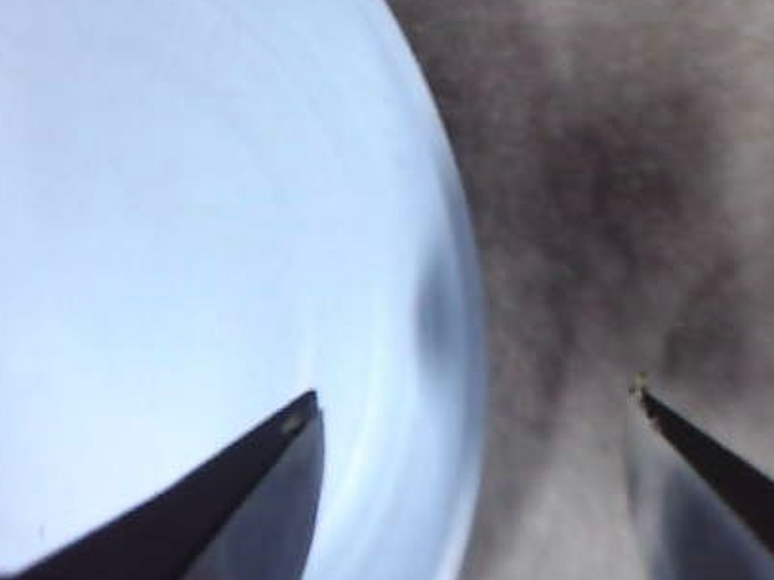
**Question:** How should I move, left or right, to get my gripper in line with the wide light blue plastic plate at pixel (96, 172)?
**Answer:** Left.

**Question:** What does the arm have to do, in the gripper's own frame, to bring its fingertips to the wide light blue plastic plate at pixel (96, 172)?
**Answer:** Left 0.076 metres, up 0.024 metres and forward 0.060 metres.

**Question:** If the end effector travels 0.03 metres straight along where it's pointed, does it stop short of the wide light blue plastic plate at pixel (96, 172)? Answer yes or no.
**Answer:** Yes.

